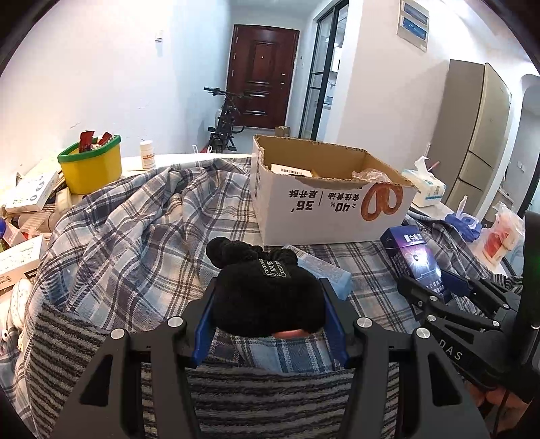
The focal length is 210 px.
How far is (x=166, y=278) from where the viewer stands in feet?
0.62

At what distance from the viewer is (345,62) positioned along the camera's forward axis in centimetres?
112.9

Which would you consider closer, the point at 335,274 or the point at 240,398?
the point at 240,398

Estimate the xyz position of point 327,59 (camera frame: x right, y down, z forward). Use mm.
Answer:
(645, -1887, 1696)

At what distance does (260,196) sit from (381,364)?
0.715 feet

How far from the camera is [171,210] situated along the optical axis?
0.26m

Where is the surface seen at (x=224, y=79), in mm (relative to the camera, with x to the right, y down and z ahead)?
(-790, -2578, 2870)

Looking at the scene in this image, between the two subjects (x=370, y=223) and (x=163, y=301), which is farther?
(x=370, y=223)

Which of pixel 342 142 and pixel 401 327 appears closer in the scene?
pixel 401 327

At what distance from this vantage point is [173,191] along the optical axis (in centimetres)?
28.3

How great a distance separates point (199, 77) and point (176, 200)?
2127 mm

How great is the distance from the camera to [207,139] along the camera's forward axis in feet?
8.39

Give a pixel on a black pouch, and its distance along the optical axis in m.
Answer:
[267, 290], 0.091 m

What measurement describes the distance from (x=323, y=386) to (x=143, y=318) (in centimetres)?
14.5

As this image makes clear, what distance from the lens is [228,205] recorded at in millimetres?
302

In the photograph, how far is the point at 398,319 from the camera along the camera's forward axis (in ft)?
0.59

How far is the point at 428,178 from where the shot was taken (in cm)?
39.5

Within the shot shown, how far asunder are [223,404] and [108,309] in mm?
141
